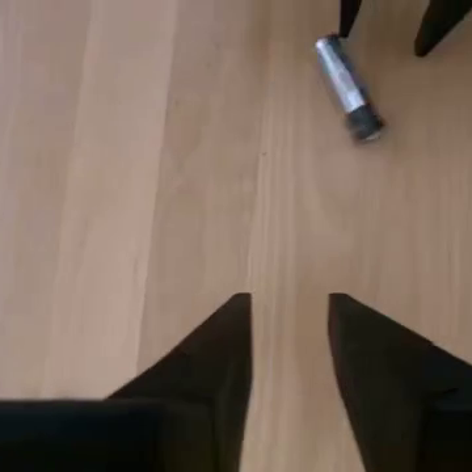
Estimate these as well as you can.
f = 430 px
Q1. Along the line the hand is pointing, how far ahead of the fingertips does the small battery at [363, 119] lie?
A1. approx. 4.0 inches

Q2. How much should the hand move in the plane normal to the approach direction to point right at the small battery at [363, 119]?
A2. 1.5 inches right, 1.6 inches up

